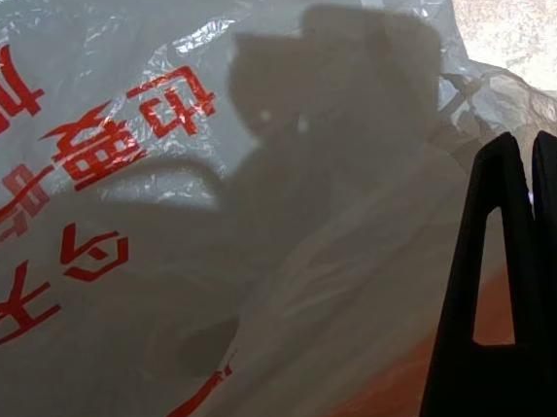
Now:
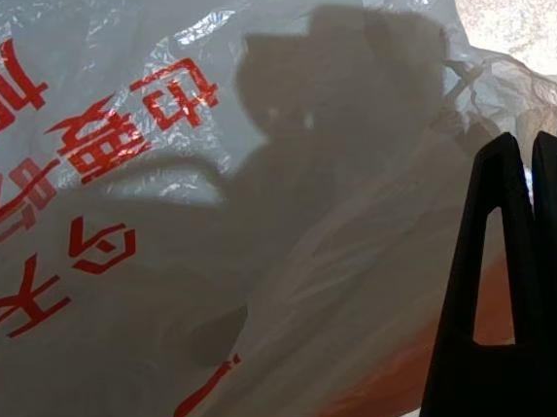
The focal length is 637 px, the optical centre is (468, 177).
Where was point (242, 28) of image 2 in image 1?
[237, 33]
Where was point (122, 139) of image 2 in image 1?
[118, 146]
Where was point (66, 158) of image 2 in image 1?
[60, 165]
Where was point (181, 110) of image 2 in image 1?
[177, 118]
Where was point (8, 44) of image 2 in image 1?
[4, 49]
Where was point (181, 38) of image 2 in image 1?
[179, 46]
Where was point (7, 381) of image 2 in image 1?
out of view
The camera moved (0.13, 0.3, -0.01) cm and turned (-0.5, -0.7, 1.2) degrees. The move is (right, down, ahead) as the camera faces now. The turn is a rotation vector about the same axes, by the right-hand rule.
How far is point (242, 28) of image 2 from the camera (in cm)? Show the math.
Match in image 1: (237, 33)
Lens distortion: small
With the camera's turn undone = (237, 33) rotated by (0.5, 0.7, -1.2) degrees = (242, 33)
Parallax in y = 33 - 28 = 5 px, too small to triangulate
Depth ~ 20.8 cm
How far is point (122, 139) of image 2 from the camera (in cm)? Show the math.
Match in image 1: (118, 146)
Lens distortion: small
With the camera's turn undone = (118, 146) rotated by (0.5, 0.7, -1.2) degrees = (127, 148)
Parallax in y = 148 - 139 = 9 px, too small to triangulate
Depth ~ 19.7 cm
